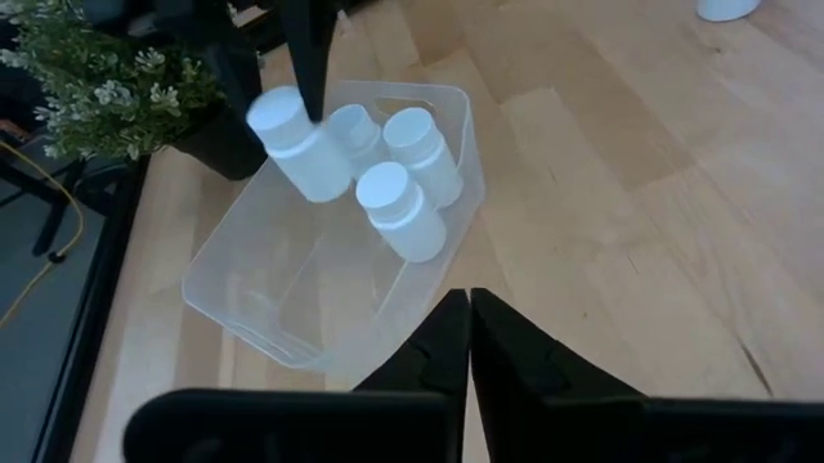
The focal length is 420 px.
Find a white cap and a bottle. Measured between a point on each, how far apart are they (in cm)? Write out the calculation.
White cap: at (278, 121), depth ~ 23.5 cm
Bottle: at (301, 148), depth ~ 24.5 cm
Difference across the image ~ 1.7 cm
Depth difference = 24.5 - 23.5 = 1.0 cm
Straight-line distance = sqrt(difference across the image**2 + depth difference**2) = sqrt(1.7**2 + 1.0**2) = 2.0 cm
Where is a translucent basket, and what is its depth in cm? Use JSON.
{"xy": [299, 278], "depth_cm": 34.2}
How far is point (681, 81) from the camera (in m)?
0.303
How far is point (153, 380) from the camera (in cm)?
34.2
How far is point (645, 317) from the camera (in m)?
0.231
